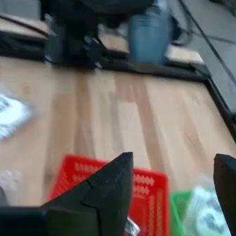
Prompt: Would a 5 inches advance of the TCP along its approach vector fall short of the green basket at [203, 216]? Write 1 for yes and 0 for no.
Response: 1

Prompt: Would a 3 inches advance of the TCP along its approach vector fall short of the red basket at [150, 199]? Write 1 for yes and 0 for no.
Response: 1

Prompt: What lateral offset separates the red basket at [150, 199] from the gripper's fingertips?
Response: 0.014 metres to the left.

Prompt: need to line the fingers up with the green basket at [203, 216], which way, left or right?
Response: Right.

